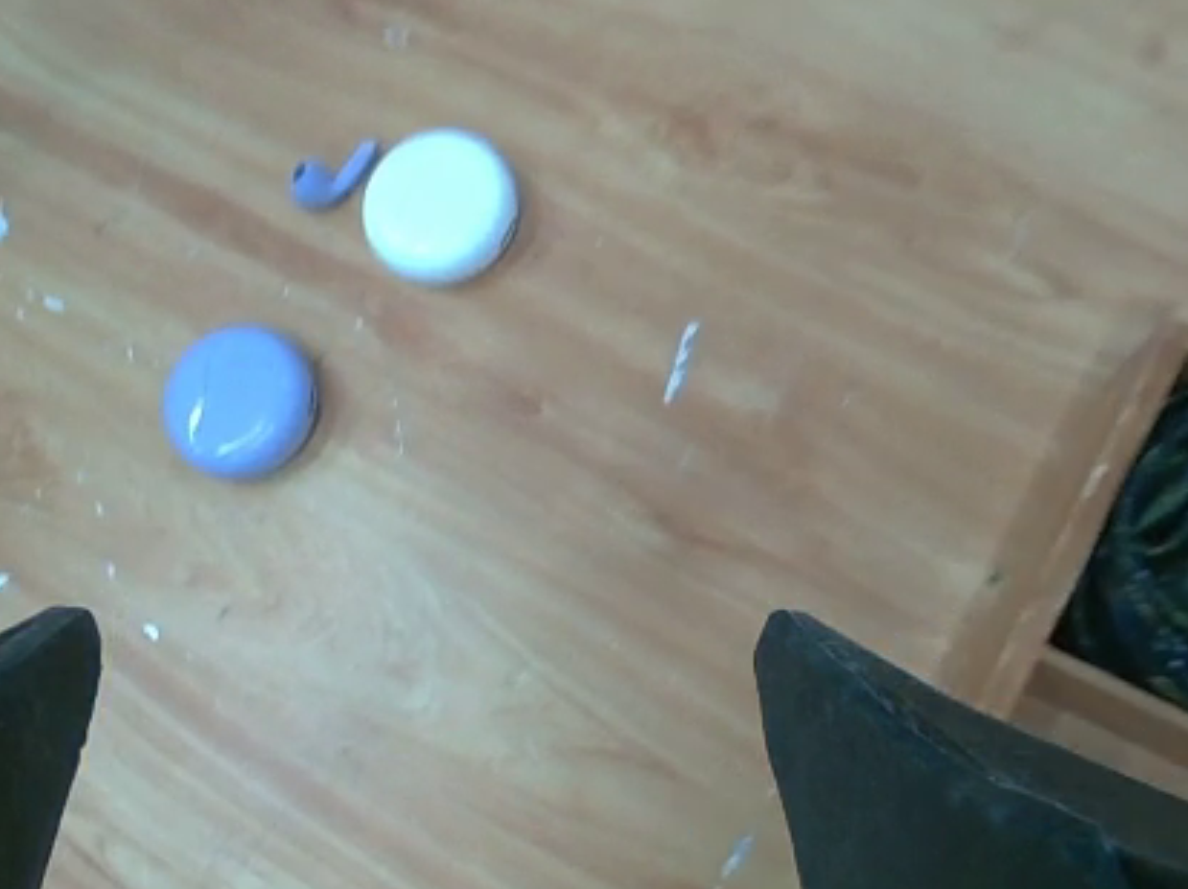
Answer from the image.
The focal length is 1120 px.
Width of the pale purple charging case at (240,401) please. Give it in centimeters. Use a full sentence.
A gripper closing on the pale purple charging case at (240,401) needs an opening of about 5.0 centimeters.
